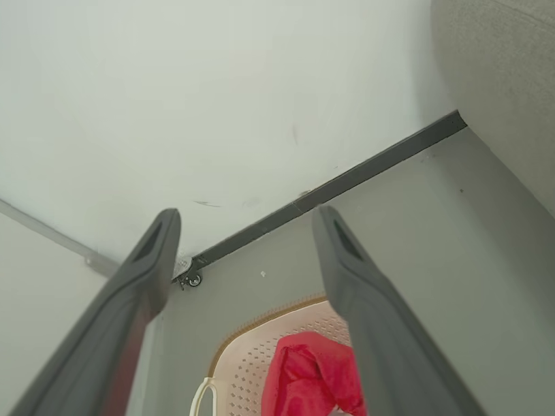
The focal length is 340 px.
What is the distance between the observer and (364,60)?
54.1 centimetres

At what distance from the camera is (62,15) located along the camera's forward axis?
43.8 centimetres

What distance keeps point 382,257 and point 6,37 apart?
27.42 inches

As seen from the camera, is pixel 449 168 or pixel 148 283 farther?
pixel 449 168

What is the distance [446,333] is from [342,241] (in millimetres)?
476

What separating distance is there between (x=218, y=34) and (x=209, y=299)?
0.582m

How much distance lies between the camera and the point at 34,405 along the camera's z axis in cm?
5.0

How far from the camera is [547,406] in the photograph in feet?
1.299

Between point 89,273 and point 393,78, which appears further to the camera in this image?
point 89,273

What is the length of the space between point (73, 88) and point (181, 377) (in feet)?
2.041

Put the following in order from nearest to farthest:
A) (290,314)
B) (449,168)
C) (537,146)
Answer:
(537,146), (290,314), (449,168)

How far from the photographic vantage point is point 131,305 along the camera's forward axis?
0.071 m

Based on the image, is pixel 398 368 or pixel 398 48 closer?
pixel 398 368

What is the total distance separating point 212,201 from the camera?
72.9cm

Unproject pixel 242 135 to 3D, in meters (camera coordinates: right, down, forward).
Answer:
(-0.067, -0.134, 0.618)

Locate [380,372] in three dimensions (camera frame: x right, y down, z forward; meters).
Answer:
(0.019, 0.031, 0.068)

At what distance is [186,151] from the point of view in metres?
0.631

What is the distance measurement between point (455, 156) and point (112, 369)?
0.685m

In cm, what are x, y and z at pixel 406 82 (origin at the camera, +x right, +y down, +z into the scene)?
(20.5, -20.4, 57.6)

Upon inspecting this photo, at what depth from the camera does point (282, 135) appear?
627mm

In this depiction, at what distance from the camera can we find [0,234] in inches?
24.95

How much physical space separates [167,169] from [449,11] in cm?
50.9

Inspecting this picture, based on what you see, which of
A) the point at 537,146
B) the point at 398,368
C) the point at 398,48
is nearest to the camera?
the point at 398,368
